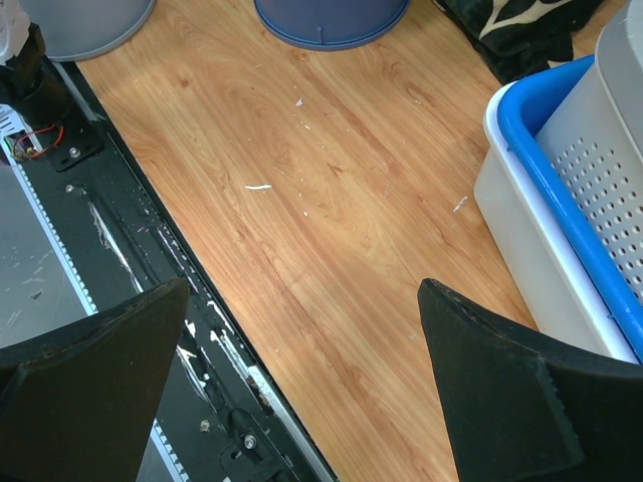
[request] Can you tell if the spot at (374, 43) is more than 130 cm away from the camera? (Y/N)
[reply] N
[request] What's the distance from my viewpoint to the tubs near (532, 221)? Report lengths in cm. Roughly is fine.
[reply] I'd say 31 cm.
